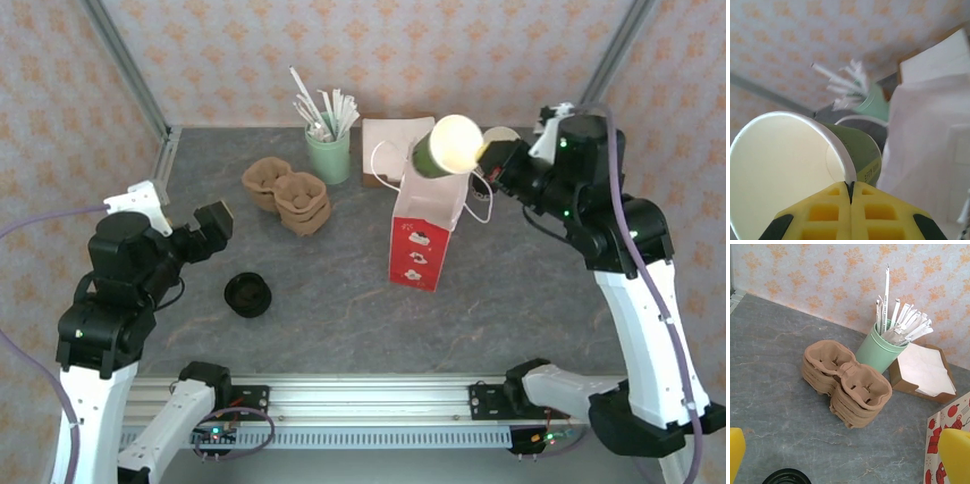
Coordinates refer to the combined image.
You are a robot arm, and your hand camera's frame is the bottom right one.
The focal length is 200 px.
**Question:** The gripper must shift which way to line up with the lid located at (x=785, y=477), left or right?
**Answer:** left

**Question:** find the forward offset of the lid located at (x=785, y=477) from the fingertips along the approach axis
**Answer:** roughly 14.7 centimeters

